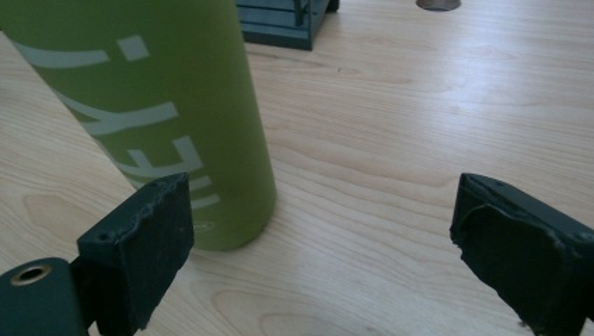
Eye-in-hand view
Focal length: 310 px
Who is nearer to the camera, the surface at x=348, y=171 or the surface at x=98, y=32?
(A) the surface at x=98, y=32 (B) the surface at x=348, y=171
A
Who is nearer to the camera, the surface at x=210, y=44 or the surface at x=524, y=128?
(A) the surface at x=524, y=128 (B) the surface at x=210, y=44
B
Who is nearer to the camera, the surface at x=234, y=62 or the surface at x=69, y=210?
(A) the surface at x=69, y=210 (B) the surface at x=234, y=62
B
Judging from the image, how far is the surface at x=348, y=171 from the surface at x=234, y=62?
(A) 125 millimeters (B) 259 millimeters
A
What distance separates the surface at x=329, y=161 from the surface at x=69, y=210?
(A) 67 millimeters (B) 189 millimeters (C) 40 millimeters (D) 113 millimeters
B
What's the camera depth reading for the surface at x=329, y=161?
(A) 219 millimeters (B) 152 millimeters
A
